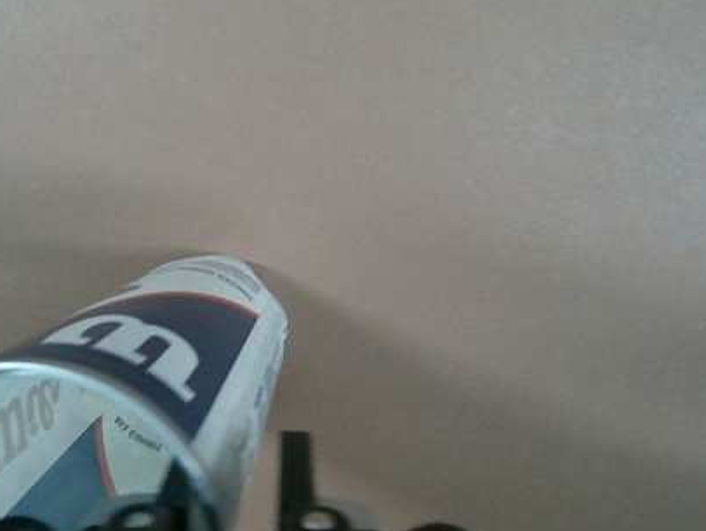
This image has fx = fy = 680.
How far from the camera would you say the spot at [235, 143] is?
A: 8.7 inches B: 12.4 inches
B
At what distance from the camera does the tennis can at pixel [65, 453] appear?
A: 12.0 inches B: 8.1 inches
B
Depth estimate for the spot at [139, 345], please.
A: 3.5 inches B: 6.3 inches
B
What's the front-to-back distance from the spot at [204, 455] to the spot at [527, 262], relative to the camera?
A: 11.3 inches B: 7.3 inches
B
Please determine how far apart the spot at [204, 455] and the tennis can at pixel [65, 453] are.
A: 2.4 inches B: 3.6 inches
B
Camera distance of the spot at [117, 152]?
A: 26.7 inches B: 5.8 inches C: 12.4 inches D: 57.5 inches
C
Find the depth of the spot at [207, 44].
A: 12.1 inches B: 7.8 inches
A
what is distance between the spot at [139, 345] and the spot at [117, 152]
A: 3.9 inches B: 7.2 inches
B
